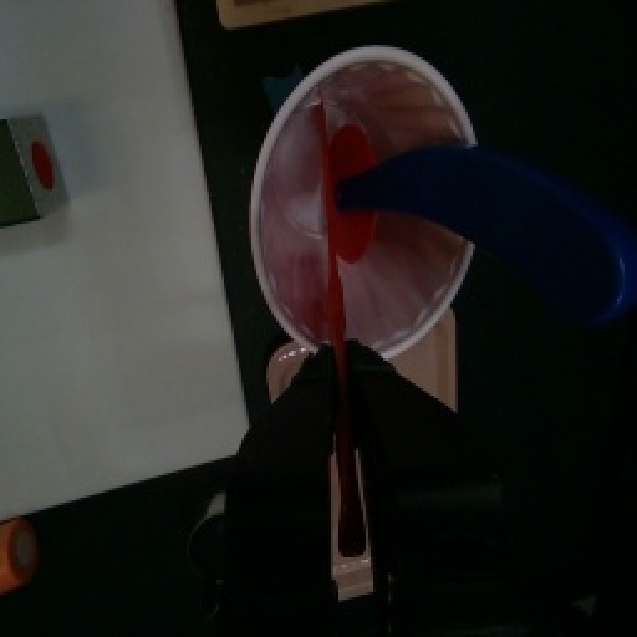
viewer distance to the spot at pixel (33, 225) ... 24.5 cm.
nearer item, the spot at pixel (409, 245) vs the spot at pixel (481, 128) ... The spot at pixel (409, 245).
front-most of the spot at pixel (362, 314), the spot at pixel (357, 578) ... The spot at pixel (362, 314).
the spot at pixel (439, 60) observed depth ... 26.4 cm.
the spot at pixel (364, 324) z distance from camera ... 21.5 cm.
